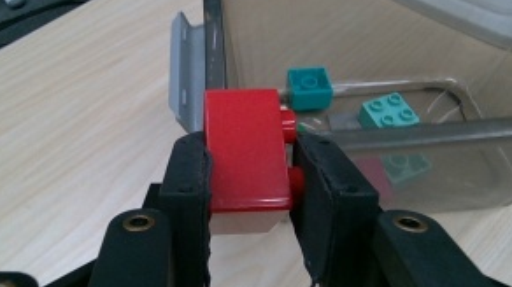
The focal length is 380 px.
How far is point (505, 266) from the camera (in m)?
0.248
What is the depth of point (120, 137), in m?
0.335
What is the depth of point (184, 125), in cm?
20.3
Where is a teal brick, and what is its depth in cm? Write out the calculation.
Position in the image: (307, 79)
Edge pixels: (288, 88), (332, 88)
Size in the image = 332 - 288 = 44 px
Real size ≈ 3.6 cm
Distance from the camera = focal length * real size / size in the image = 380 * 3.6 / 44 = 31.1 cm
